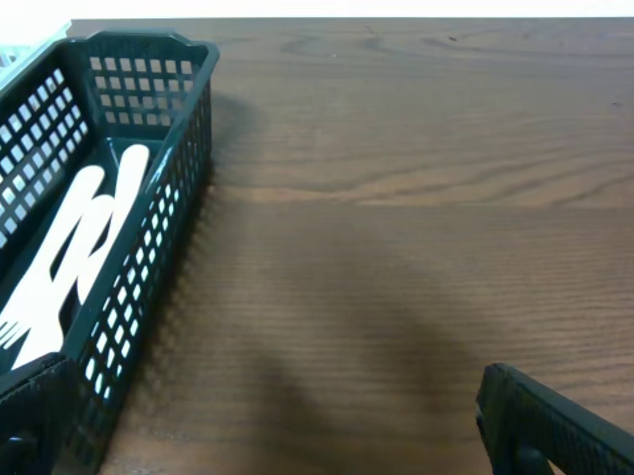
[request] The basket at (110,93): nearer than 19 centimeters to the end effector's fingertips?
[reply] No.
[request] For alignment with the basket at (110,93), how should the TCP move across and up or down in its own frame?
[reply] Left 13.2 centimeters, up 3.4 centimeters.
